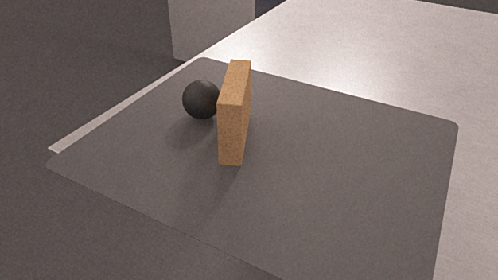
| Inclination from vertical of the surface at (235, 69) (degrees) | 90 |
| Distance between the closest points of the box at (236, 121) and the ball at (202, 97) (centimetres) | 1.4 |
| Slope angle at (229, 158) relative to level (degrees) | 90 |
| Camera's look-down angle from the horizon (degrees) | 37 |
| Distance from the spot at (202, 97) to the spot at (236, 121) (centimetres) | 12.1 |
